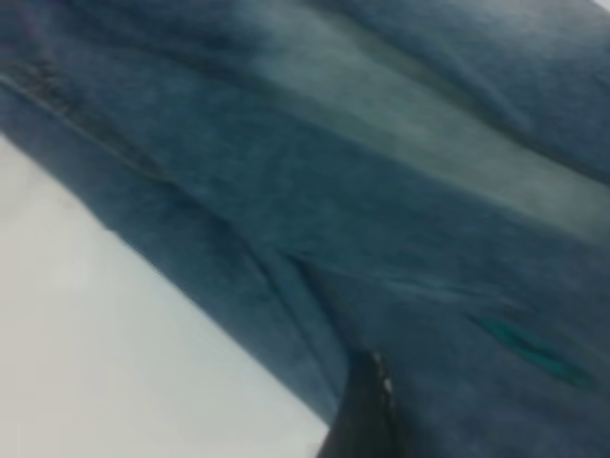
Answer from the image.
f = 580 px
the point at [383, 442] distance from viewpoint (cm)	9
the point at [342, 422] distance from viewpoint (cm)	10
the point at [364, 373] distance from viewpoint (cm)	11
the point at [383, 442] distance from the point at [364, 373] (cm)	2
